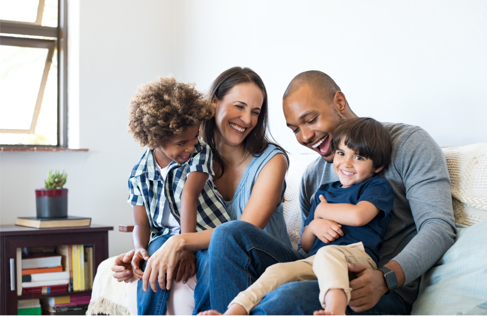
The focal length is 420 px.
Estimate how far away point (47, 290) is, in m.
2.395
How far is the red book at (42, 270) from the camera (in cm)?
238.1
